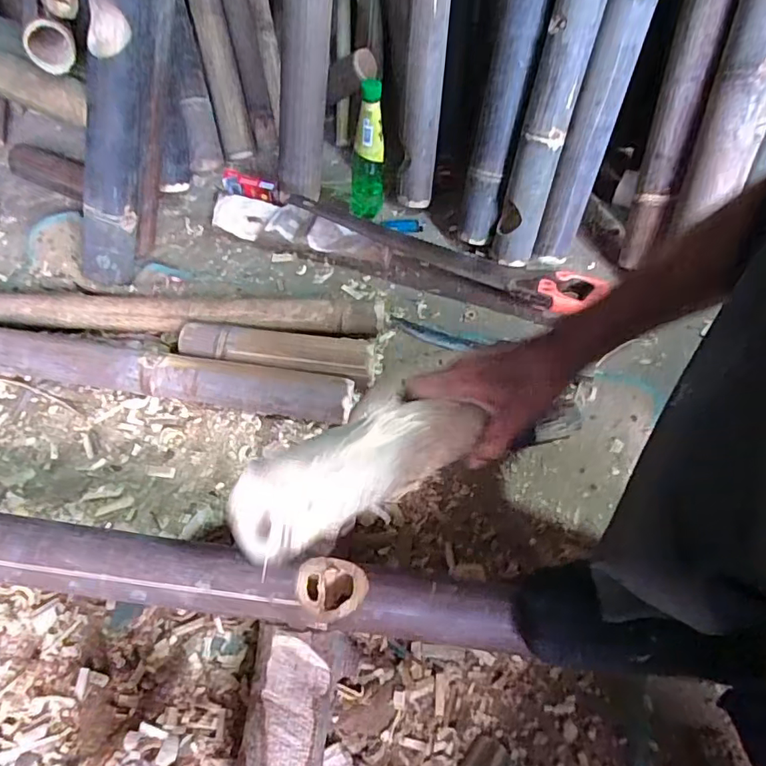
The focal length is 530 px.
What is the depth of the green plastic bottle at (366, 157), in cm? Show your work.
Endpoints: (373, 78), (366, 219)
Real span ~ 23.1 cm
Span in the image = sqrt((373 - 366)**2 + (219 - 78)**2) = 141 px
Depth = focal length * real span / span in the image = 530 * 23.1 / 141 = 86.8 cm
